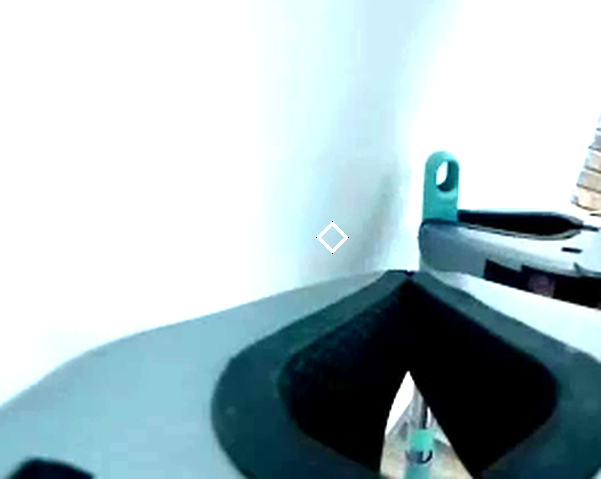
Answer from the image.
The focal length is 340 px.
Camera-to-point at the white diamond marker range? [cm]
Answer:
16.9 centimetres.
